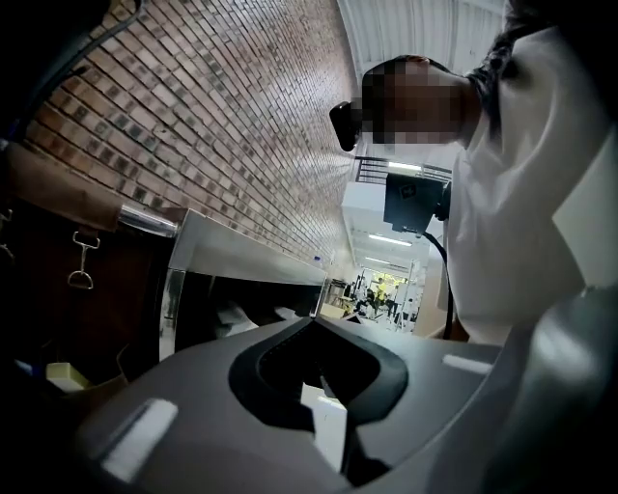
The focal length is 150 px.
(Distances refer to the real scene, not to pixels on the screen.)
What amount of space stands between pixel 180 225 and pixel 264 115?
978 mm

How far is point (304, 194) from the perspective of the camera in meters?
1.387

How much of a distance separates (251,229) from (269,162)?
46.4 cm

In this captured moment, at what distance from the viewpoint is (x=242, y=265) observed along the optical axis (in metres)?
0.259

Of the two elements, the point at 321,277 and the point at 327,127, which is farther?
the point at 327,127

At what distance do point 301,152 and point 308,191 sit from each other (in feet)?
1.287

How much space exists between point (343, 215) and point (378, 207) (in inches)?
29.55

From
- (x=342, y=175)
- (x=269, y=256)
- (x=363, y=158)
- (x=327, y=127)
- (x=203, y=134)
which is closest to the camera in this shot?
(x=269, y=256)

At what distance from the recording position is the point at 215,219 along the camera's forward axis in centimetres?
64.9

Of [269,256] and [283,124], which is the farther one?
[283,124]

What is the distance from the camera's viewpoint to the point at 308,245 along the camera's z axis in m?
1.734

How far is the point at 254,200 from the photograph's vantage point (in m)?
0.854

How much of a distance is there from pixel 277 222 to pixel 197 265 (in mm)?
976

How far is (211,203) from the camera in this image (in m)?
0.607

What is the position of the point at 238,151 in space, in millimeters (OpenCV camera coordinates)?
(-384, -505, 649)

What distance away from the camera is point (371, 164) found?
9.350 ft

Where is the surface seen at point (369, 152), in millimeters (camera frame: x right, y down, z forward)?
(1508, -2396, 3195)

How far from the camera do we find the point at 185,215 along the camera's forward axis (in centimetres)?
14.5

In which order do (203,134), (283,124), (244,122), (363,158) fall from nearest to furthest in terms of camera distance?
(203,134)
(244,122)
(283,124)
(363,158)

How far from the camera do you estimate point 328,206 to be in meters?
2.060

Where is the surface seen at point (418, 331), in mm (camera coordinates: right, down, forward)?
(1094, 860, 1148)

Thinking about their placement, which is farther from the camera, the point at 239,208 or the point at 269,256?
the point at 239,208

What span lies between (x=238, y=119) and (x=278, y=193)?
559mm
